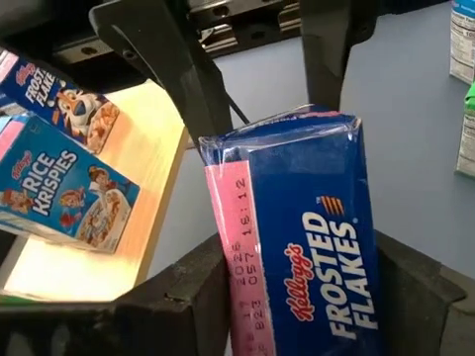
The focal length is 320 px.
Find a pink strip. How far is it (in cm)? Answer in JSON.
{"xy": [229, 178], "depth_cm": 7.9}
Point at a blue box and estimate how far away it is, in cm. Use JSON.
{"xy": [33, 184], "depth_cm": 24.0}
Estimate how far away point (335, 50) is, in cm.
10.4
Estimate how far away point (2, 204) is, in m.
0.22
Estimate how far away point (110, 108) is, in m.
0.41
